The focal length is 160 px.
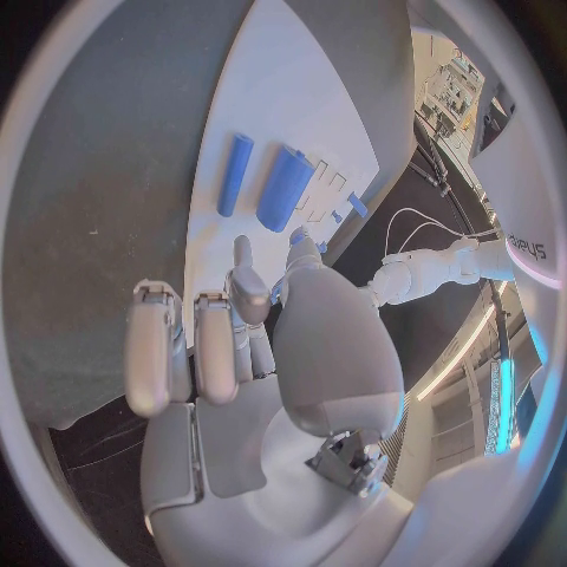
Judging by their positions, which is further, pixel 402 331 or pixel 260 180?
pixel 402 331

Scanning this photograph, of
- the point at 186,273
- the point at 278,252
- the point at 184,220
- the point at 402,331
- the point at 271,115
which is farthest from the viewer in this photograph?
the point at 402,331

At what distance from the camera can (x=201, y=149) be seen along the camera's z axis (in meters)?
0.081

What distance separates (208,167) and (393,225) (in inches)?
33.07

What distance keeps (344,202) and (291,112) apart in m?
0.234

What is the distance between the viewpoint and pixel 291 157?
0.376ft

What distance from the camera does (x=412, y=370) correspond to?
831 mm

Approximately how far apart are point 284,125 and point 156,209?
0.109 m

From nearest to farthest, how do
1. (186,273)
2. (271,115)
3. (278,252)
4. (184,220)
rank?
(271,115)
(184,220)
(186,273)
(278,252)

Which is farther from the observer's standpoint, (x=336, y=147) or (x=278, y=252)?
(x=278, y=252)

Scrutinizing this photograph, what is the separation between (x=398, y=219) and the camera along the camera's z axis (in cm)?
61.7

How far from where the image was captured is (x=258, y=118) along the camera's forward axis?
0.291 feet

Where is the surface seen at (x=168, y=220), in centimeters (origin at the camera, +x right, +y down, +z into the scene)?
(-8.4, -3.9, 10.3)

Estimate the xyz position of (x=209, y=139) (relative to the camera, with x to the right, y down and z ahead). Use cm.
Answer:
(-4.3, -7.2, 8.0)

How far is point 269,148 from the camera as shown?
0.113 metres

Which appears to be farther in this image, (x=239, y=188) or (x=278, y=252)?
(x=278, y=252)

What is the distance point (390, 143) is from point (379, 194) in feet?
0.882

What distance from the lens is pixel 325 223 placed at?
0.302 metres

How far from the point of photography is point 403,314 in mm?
826

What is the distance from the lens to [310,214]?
205mm

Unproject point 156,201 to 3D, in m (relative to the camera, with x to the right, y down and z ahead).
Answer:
(-0.084, -0.045, 0.086)

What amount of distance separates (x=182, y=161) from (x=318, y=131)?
0.125 meters

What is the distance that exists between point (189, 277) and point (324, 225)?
0.254 meters
